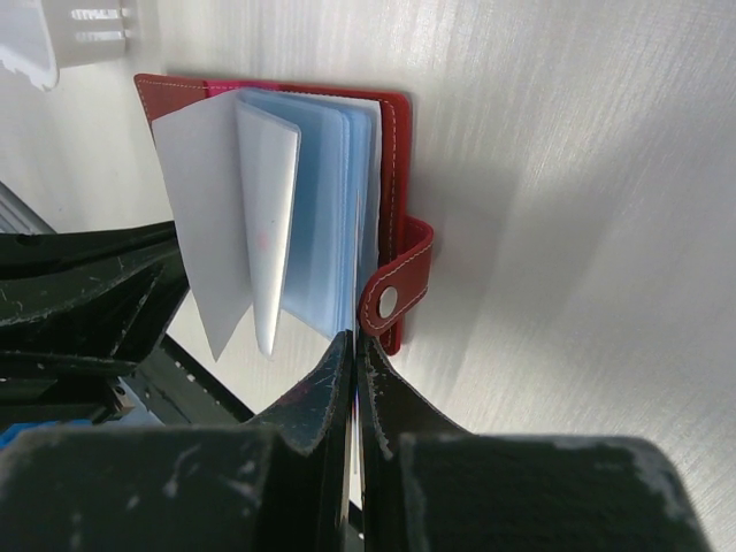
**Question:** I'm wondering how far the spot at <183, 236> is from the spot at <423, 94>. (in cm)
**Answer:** 9.5 cm

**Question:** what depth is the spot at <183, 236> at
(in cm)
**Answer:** 15.8 cm

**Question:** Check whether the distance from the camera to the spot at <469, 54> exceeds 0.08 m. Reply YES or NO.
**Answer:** YES

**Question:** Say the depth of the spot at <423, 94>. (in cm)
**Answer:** 14.1 cm

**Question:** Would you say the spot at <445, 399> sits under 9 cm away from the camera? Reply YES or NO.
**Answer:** NO

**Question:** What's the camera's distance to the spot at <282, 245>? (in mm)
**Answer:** 168 mm

